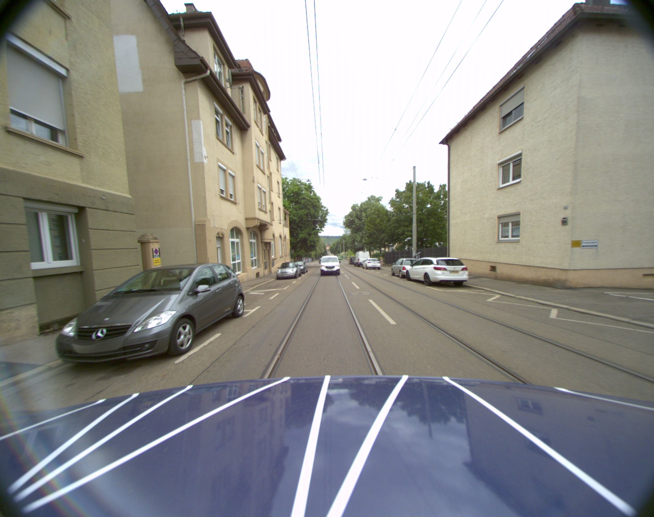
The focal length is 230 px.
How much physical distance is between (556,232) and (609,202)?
173 cm

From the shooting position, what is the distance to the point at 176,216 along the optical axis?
11.5m

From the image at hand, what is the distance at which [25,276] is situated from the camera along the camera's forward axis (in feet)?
14.9

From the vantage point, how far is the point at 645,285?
8.53 metres

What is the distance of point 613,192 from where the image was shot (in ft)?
27.2

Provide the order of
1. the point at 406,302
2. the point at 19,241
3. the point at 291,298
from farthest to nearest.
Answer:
the point at 291,298, the point at 406,302, the point at 19,241

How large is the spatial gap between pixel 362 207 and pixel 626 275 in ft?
168

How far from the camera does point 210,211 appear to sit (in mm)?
11909

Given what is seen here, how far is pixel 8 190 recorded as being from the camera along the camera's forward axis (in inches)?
171

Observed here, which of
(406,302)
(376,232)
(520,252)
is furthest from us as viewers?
(376,232)

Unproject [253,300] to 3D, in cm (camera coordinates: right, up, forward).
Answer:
(-330, -174, 1015)

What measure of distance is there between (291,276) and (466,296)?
12795 mm

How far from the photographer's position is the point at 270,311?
771 cm

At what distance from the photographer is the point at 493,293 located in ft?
30.9

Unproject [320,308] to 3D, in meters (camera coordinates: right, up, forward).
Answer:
(-0.25, -1.60, 7.73)

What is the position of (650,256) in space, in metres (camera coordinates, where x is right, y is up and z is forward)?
(11.87, 0.16, 8.46)

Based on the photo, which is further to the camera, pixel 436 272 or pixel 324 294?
pixel 436 272

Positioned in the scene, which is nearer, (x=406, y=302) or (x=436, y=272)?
(x=406, y=302)

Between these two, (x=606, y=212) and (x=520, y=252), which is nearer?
(x=606, y=212)

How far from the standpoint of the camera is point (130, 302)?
4.10m

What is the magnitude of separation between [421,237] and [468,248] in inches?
1020

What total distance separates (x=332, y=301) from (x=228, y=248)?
8.42 metres

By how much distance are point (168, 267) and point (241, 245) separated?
17.6 ft
